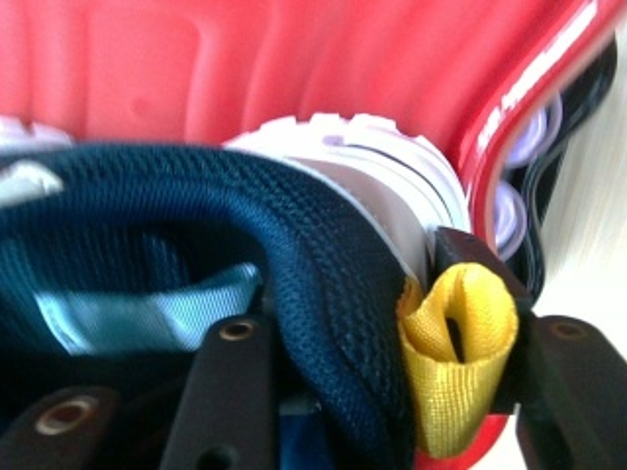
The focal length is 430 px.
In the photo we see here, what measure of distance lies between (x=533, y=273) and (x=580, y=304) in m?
0.12

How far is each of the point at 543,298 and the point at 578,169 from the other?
132mm

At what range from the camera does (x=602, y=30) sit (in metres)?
0.13

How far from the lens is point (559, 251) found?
40.5cm

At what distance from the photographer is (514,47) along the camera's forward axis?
137 mm

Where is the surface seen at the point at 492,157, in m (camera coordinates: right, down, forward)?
(0.062, -0.027, 0.144)

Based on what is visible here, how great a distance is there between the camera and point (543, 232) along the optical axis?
1.342 ft

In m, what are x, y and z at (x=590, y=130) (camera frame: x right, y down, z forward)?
(0.259, -0.098, 0.380)

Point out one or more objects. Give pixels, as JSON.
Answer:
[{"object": "navy shoe", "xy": [220, 224]}]

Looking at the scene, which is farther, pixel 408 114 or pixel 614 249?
pixel 614 249

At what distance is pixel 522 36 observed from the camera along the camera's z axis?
13.6cm

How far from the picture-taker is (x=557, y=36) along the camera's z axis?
0.427 feet

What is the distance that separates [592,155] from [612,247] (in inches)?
3.49

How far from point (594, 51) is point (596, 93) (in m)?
0.20

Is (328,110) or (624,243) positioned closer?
(328,110)

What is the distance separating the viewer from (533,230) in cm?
31.7

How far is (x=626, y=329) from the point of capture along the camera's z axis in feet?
1.26
